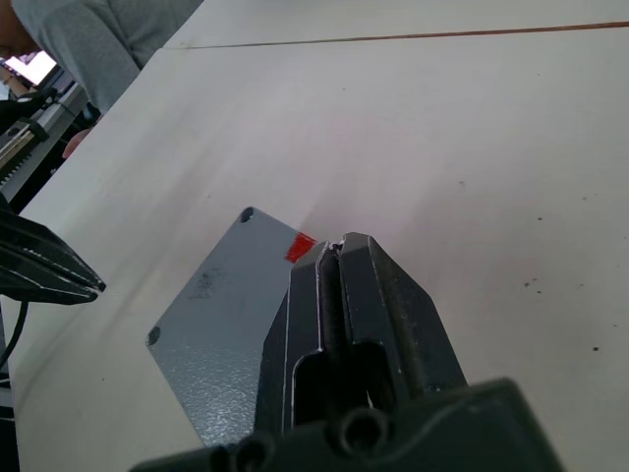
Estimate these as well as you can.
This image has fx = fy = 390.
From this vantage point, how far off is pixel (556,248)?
13.6 centimetres

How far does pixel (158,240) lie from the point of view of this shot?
25.7 centimetres

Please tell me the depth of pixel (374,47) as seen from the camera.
26.0 centimetres

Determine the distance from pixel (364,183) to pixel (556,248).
8.7 centimetres

